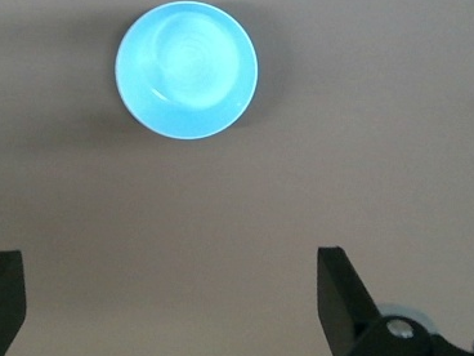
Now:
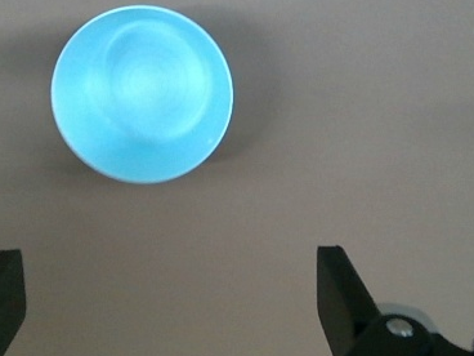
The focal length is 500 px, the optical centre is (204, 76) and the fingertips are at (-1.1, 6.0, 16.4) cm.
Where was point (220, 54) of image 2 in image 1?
[249, 42]
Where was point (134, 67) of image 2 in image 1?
[177, 49]
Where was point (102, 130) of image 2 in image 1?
[149, 98]
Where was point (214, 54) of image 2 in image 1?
[243, 41]
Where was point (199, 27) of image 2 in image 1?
[233, 19]
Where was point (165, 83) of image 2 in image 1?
[201, 63]
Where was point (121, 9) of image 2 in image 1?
[170, 4]
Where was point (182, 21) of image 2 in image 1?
[219, 14]
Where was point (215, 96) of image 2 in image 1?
[242, 75]
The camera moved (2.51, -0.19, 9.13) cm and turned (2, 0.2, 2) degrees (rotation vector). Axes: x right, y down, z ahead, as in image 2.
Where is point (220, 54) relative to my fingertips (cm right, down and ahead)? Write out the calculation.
In image 1: (249, 42)
Lens distortion: small
With the camera's turn undone = (249, 42) rotated by (-2, -0.2, -2) degrees = (246, 58)
Disparity in x = 246 - 220 = 26 px
Pixels from centre = 246 - 204 = 42 px
Depth = (focal length · move right - pixels from centre · move ahead) / disparity = (500 · 2.51 - 42 · 9.13) / 26 = (1255 - 383.46) / 26 = 871.54 / 26 = 33.5 cm
Right of the camera = (x - centre x) · depth / focal length = (220 - 204) · 33.5 / 500 = 1.1 cm
Down from the camera = (y - centre y) · depth / focal length = (54 - 76) · 33.5 / 500 = -1.5 cm
From the fingertips = (right, down, depth) - fingertips = (1.1, -1.5, 33.5) - (-1.1, 6.0, 16.4) = (2.2, -7.5, 17.1) cm
Between the fingers? no
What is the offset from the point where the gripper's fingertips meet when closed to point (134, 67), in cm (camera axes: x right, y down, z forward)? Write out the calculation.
In image 1: (177, 49)
Lens distortion: small
With the camera's turn undone = (177, 49) rotated by (-2, -0.2, -2) degrees = (175, 67)
Disparity in x = 175 - 134 = 41 px
Pixels from centre = 175 - 204 = -29 px
Depth = (focal length · move right - pixels from centre · move ahead) / disparity = (500 · 2.51 - (-29) · 9.13) / 41 = (1255 - (-264.77)) / 41 = 1519.77 / 41 = 37.1 cm
Right of the camera = (x - centre x) · depth / focal length = (134 - 204) · 37.1 / 500 = -5.2 cm
Down from the camera = (y - centre y) · depth / focal length = (67 - 76) · 37.1 / 500 = -0.7 cm
From the fingertips = (right, down, depth) - fingertips = (-5.2, -0.7, 37.1) - (-1.1, 6.0, 16.4) = (-4.1, -6.7, 20.7) cm
Between the fingers? no
